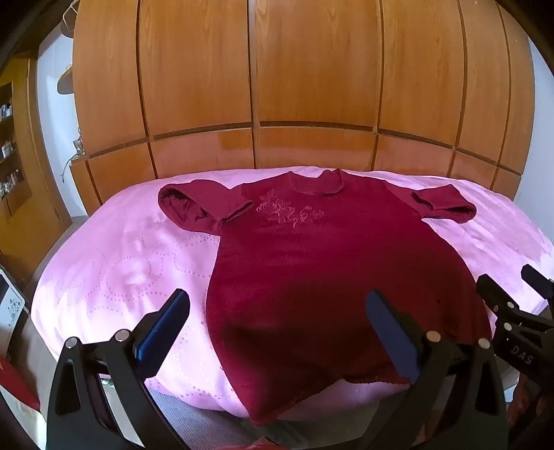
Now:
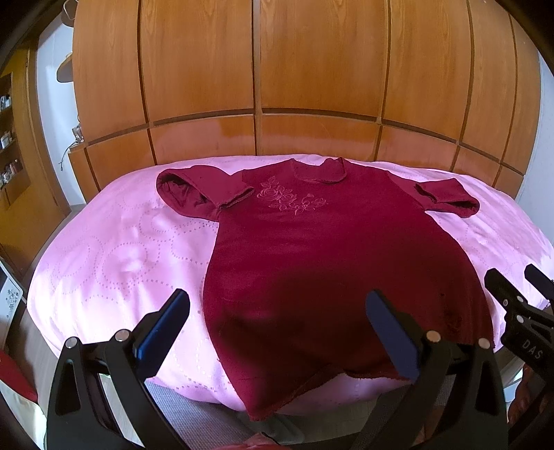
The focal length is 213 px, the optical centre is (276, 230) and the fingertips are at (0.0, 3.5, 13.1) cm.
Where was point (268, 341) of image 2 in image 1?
[269, 350]
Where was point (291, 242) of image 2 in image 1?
[290, 254]
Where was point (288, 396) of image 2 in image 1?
[290, 402]
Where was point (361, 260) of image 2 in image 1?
[358, 270]
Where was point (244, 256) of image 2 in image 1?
[245, 269]
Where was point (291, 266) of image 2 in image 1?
[290, 278]
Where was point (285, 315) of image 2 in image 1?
[286, 325]
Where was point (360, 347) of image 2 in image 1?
[359, 353]
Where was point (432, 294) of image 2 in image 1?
[429, 301]
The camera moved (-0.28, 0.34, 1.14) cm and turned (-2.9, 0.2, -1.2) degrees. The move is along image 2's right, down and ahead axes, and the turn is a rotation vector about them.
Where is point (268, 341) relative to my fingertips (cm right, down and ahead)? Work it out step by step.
Match in image 1: (269, 350)
Lens distortion: too large to triangulate
Depth ≈ 22.0 cm
Right of the camera ≈ -1.0 cm
Down from the camera ≈ 12.7 cm
From the fingertips = (right, down, depth) − fingertips = (-1.0, 12.7, 22.0) − (0.0, 3.5, 13.1) = (-1.0, 9.2, 8.9) cm
Would the fingertips close on that exact spot? no
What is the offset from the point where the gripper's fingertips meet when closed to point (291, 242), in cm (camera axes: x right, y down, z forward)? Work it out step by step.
Match in image 1: (290, 254)
Lens distortion: small
Corrected for the turn = (290, 254) rotated by (2.9, -0.2, 1.2) degrees = (289, 243)
Shift in x = 289 − 291 = -2 px, too small to triangulate
Depth ≈ 34.2 cm
Right of the camera = (x − centre x) × depth ÷ focal length = (291 − 276) × 34.2 ÷ 213 = 2.4 cm
Down from the camera = (y − centre y) × depth ÷ focal length = (242 − 230) × 34.2 ÷ 213 = 1.9 cm
From the fingertips = (right, down, depth) − fingertips = (2.4, 1.9, 34.2) − (0.0, 3.5, 13.1) = (2.4, -1.6, 21.1) cm
Would the fingertips close on that exact spot? no
